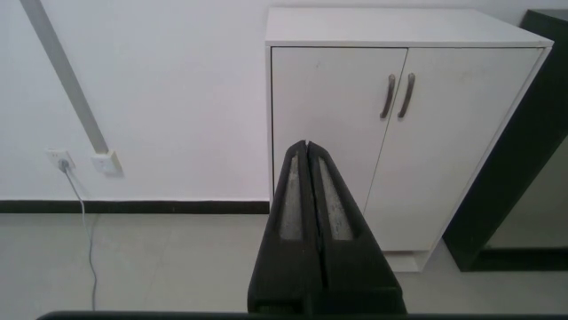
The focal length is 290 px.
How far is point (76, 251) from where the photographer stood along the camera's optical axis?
3.429ft

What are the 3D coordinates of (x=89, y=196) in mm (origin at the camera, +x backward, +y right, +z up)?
(-1109, -739, -124)

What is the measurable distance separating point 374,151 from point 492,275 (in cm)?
75.3

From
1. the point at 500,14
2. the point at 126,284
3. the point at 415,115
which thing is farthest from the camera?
the point at 126,284

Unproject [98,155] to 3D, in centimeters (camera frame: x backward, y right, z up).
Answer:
(-96.2, -60.9, 2.9)

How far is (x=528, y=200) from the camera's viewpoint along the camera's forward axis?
772 millimetres

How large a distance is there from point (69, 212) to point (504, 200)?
150.7 cm

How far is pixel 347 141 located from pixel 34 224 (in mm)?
1241

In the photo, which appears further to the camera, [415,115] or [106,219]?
[106,219]

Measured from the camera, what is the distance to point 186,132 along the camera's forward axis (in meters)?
0.93

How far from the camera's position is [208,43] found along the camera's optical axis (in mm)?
758

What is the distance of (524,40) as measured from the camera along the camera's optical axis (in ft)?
1.65

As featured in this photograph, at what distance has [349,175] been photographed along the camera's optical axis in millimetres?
694

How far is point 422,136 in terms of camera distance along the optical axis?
2.053 feet

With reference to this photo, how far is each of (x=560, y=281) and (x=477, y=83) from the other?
0.92 m

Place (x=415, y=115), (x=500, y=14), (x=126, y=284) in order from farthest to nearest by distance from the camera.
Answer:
(x=126, y=284) > (x=500, y=14) > (x=415, y=115)

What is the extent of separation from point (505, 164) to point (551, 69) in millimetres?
248

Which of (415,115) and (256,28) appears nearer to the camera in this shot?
(415,115)

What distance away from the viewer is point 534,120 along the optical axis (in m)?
0.69

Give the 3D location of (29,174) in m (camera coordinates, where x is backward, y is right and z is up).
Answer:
(-1.040, -0.908, -0.039)

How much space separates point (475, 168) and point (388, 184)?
202 millimetres

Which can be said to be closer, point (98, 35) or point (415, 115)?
point (415, 115)

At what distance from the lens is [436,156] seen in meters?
0.66
